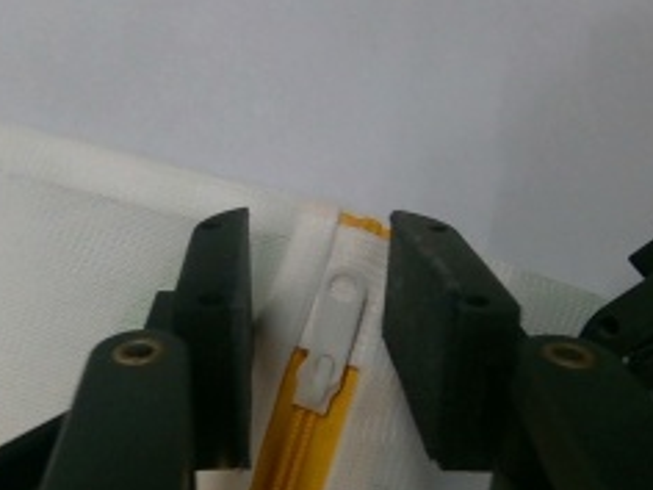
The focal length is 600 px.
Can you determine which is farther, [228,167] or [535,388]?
[228,167]

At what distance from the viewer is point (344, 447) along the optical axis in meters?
0.103

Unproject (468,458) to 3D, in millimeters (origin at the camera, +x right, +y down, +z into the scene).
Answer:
(19, 28, 79)

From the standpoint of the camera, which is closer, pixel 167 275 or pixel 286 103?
pixel 167 275

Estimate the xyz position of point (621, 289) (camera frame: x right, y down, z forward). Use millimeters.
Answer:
(58, 9, 123)

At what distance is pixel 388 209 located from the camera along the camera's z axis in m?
0.127

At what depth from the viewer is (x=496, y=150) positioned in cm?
13.6

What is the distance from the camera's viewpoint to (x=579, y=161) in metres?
0.136

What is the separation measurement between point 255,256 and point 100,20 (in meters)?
0.073

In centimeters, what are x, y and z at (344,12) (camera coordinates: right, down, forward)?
(0.4, -5.6, 15.0)

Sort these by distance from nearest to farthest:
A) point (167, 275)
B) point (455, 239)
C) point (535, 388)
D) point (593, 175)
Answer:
point (535, 388), point (455, 239), point (167, 275), point (593, 175)

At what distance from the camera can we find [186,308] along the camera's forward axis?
7.4 centimetres

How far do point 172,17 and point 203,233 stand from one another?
0.076m

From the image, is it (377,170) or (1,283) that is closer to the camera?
(1,283)

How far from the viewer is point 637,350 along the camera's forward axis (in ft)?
0.313

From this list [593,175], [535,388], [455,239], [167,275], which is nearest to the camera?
[535,388]

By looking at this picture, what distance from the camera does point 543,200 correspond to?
13.1cm

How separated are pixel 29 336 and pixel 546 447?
90 mm

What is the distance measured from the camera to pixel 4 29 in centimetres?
13.9

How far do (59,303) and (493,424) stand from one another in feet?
0.262

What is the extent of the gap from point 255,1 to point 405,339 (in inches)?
3.86

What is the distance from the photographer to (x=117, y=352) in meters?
0.069

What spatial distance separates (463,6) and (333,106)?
1.78 inches
